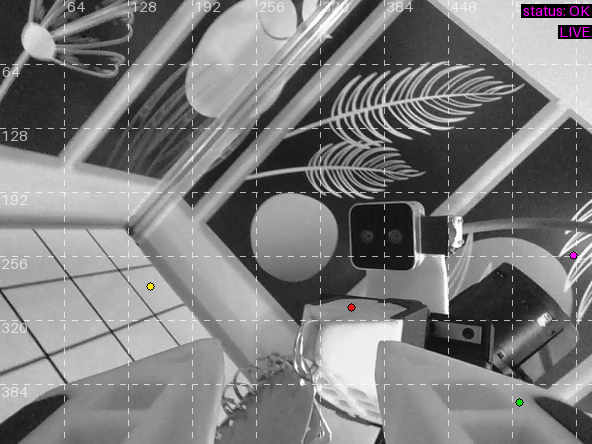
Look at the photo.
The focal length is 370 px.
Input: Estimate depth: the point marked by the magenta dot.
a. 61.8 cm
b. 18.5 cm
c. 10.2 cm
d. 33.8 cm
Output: a
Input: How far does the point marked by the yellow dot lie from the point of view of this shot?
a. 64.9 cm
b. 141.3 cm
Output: a
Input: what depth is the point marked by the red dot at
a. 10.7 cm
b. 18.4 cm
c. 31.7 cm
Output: b
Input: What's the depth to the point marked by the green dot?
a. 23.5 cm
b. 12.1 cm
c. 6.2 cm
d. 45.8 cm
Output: c
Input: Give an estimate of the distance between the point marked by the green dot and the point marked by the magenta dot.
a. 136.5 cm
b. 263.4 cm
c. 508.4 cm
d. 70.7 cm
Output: d
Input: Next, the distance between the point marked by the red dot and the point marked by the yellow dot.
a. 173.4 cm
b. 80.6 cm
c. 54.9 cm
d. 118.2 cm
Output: c
